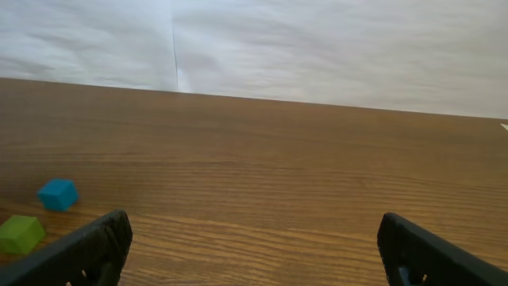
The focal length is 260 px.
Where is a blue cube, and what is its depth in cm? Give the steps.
Location: (58, 195)
Endpoints: (57, 179), (57, 210)
Apparent size = 210 - 179 = 31 px
Real size: about 3.9 cm
Distance from the camera = focal length * real size / apparent size = 260 * 3.9 / 31 = 32.7 cm
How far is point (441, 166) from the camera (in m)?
0.43
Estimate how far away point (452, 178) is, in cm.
40.8
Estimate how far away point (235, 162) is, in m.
0.41
